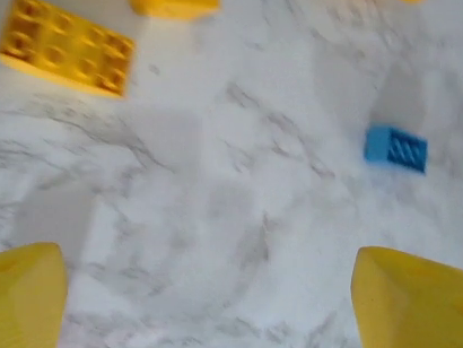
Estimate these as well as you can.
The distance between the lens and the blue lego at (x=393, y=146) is 37.2 cm.
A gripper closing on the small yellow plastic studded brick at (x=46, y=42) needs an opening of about 3.3 cm.
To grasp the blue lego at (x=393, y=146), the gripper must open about 2.8 cm.
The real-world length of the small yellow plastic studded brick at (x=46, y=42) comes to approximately 6.1 cm.
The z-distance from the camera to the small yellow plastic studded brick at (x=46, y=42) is 20.4 cm.
